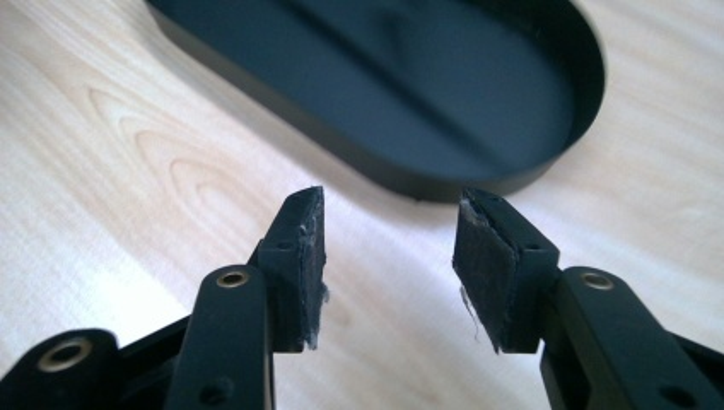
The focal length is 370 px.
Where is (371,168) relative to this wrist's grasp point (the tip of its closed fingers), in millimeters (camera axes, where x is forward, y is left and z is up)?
(69, 4, 24)

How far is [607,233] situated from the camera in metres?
0.186

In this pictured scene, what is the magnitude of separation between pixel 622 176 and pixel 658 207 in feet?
0.074

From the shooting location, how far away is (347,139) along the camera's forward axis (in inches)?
6.69

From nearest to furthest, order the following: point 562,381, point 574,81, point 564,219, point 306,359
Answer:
1. point 562,381
2. point 306,359
3. point 564,219
4. point 574,81

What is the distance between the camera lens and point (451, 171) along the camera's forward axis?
197mm

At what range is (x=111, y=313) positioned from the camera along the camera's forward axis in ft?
0.551

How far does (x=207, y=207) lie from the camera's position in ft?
0.618

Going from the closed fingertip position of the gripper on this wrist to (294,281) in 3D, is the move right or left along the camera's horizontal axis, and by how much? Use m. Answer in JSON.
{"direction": "left", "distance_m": 0.022}

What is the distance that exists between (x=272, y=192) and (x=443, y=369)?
0.117 m

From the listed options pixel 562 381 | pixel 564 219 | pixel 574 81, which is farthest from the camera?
pixel 574 81

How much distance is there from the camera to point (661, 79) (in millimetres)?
225

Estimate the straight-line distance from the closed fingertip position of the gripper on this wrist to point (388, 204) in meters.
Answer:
0.078

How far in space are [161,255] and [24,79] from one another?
14.7 cm

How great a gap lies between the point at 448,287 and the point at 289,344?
0.369 ft

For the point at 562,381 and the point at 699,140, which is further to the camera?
the point at 699,140

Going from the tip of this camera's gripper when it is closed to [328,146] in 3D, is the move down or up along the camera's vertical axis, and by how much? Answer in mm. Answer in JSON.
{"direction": "up", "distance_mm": 37}

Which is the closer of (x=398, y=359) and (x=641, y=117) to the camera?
(x=398, y=359)

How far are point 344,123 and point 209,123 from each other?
0.249 ft

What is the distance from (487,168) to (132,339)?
0.622 feet

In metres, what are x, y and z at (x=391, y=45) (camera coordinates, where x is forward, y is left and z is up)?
(0.229, -0.019, 0.098)

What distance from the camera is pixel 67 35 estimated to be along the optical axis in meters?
0.232

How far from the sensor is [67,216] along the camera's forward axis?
0.610 feet

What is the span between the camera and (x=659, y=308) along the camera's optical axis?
172mm

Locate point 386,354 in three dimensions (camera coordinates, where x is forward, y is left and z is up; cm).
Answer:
(16.3, -1.1, -6.6)

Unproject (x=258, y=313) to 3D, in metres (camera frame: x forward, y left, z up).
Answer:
(0.062, 0.017, -0.018)

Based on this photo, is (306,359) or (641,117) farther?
(641,117)
